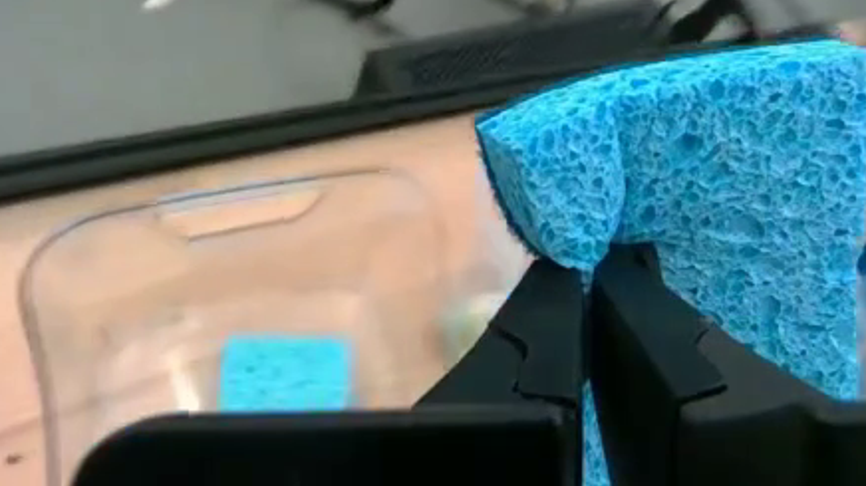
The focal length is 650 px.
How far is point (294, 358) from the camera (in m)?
0.331
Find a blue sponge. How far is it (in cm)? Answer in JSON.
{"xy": [694, 155], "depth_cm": 10.4}
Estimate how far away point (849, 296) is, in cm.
11.3
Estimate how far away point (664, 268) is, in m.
0.107
